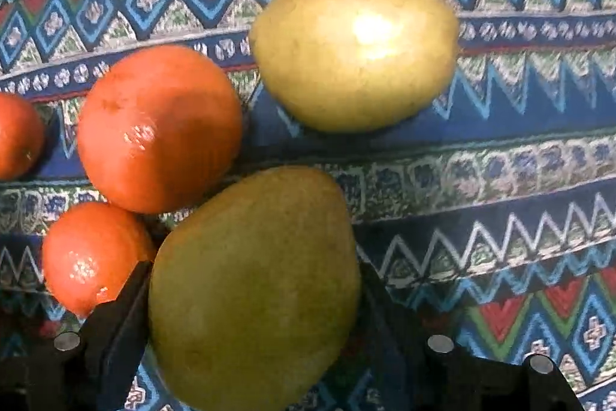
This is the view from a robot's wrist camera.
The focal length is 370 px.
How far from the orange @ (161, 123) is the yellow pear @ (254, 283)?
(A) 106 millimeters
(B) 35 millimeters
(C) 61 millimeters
(C)
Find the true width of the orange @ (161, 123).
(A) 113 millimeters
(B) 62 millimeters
(B)
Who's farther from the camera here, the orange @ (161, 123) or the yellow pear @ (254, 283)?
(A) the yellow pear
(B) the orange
(B)
